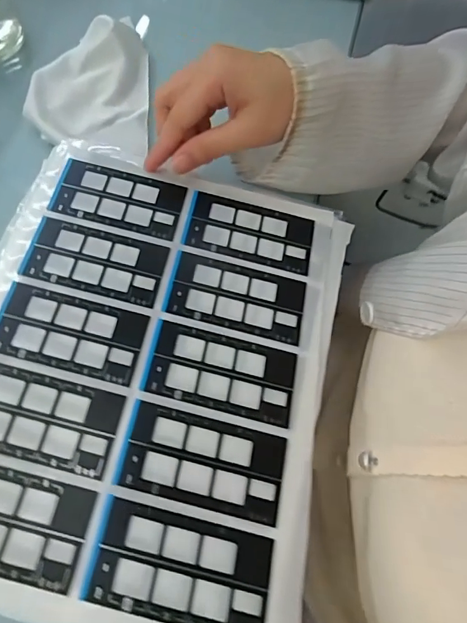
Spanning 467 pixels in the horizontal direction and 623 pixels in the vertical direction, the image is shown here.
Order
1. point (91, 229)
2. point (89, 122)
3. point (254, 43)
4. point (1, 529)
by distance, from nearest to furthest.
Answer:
point (1, 529) < point (91, 229) < point (89, 122) < point (254, 43)

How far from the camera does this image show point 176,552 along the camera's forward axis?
0.783ft

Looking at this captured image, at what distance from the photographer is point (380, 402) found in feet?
1.006

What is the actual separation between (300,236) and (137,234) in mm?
116

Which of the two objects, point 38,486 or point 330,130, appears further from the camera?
point 330,130

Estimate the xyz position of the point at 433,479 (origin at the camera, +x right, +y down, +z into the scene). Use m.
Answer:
(0.104, 0.087, 0.260)

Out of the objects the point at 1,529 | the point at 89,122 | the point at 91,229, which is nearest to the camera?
the point at 1,529

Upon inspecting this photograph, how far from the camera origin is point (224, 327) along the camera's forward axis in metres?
0.287

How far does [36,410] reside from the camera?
0.249 meters

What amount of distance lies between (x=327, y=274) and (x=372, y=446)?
0.112 m

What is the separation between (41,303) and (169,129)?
0.144 meters

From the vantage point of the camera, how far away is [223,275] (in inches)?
11.83

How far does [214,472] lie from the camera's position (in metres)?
0.256

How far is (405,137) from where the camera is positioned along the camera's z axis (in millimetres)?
330

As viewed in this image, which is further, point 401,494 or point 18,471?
point 401,494

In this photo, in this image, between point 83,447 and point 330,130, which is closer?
point 83,447

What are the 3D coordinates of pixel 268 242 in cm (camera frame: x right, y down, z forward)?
(2.4, -5.0, 31.5)

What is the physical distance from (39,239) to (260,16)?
42.4cm

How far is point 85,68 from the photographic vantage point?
363mm

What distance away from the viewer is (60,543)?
0.749 feet

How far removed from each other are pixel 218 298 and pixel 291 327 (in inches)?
1.98

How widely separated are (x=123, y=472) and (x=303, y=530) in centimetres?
10.1

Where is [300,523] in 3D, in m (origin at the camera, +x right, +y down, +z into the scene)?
(0.034, 0.111, 0.257)
